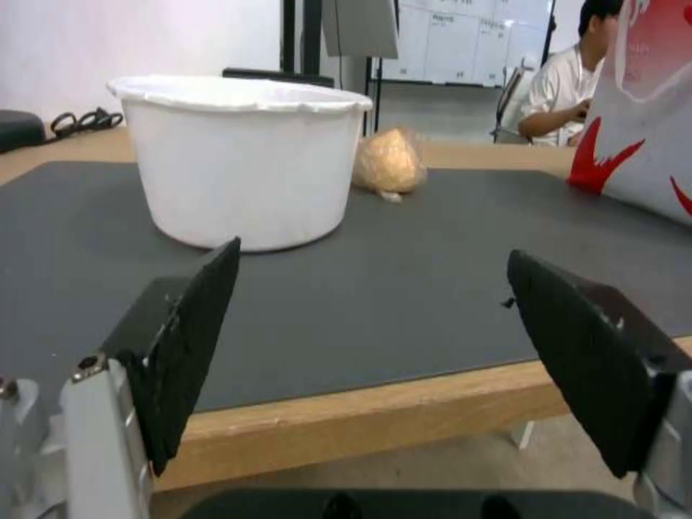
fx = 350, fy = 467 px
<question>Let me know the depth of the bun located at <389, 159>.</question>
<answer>About 445 mm.</answer>
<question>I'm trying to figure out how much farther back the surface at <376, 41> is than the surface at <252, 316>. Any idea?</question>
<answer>About 1534 mm.</answer>
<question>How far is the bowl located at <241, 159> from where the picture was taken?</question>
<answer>About 268 mm.</answer>
